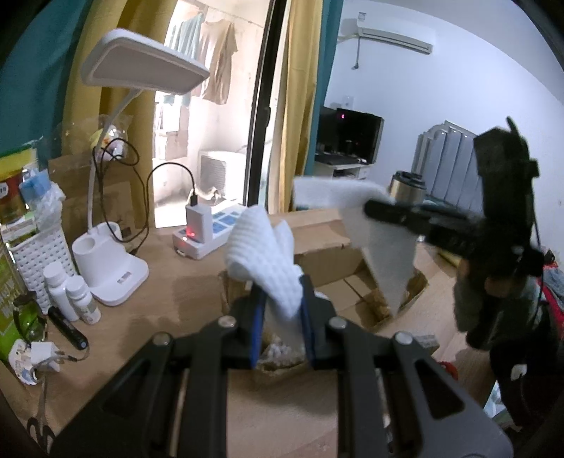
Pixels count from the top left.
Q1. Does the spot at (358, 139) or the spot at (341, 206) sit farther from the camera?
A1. The spot at (358, 139).

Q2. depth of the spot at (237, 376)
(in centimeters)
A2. 18.2 cm.

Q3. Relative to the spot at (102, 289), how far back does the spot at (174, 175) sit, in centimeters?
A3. 198.2 cm.

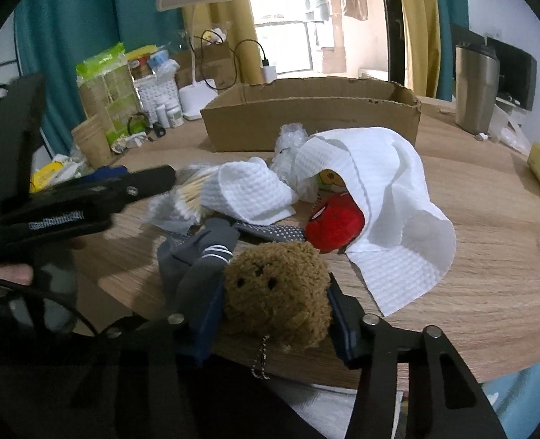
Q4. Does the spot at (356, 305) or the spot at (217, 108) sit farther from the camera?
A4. The spot at (217, 108).

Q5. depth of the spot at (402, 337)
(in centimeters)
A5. 6.6 cm.

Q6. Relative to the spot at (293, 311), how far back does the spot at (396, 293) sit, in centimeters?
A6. 3.0 cm.

